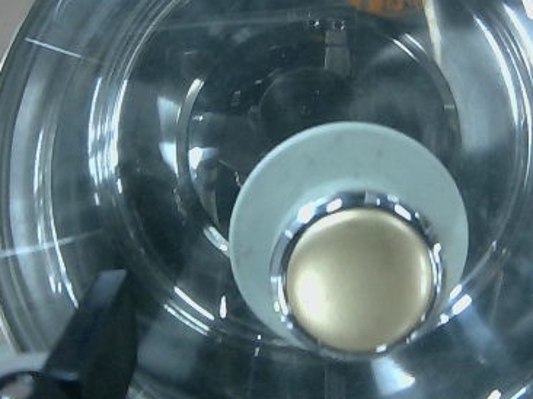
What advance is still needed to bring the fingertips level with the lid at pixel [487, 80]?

0.135 meters

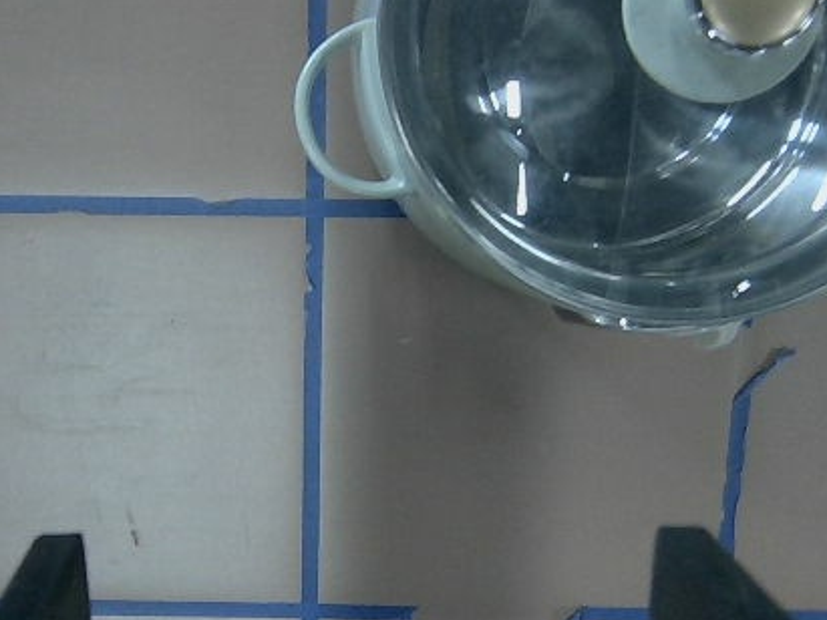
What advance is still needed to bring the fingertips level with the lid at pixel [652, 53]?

0.194 meters

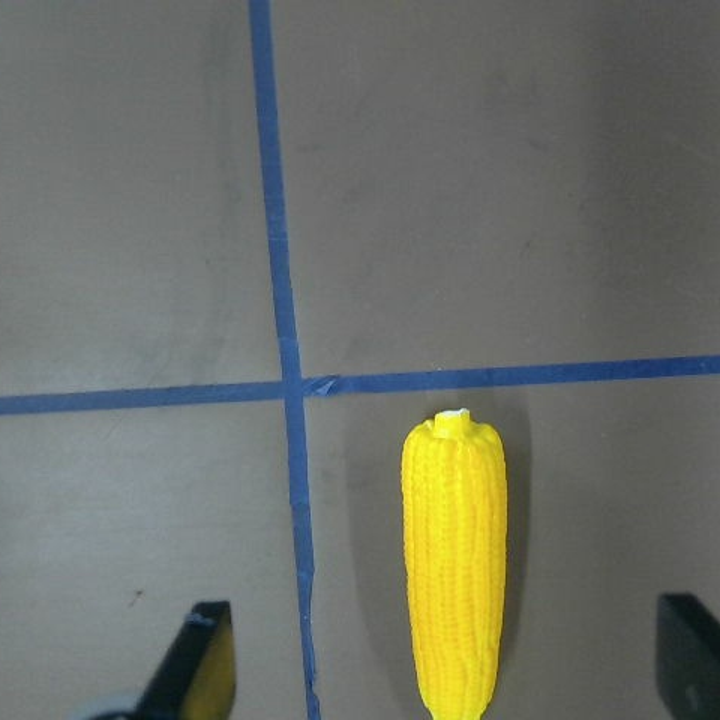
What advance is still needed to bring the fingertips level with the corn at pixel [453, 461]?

0.159 meters

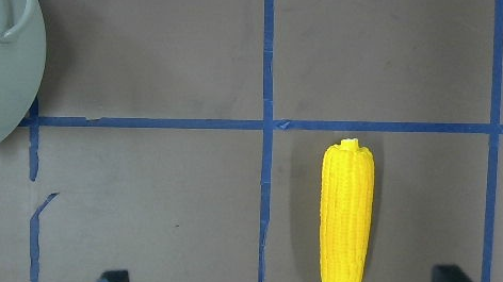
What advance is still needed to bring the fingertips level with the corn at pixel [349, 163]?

0.311 meters

